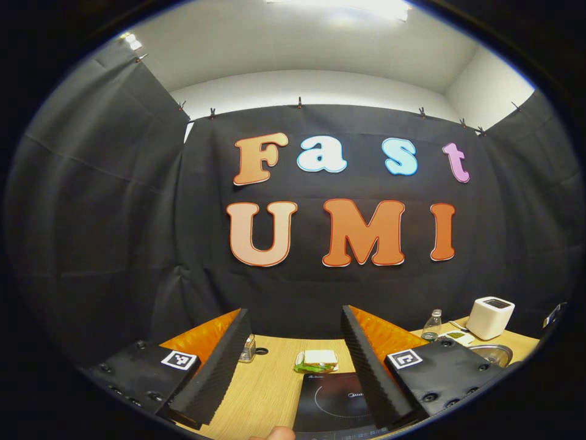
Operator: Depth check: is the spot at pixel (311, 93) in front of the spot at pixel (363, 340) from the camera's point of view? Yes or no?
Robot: no
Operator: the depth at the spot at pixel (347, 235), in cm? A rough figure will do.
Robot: 82 centimeters
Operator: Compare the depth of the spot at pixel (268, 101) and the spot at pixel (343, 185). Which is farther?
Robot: the spot at pixel (268, 101)
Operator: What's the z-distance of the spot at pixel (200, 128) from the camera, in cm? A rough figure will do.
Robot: 109 centimeters
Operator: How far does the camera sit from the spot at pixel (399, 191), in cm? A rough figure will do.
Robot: 84 centimeters
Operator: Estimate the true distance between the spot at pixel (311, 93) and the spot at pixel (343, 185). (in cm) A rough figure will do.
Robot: 108 centimeters
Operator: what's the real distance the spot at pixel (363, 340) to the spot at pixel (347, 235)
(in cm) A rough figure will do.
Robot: 76 centimeters
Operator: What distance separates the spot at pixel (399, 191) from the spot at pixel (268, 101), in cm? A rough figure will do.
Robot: 125 centimeters
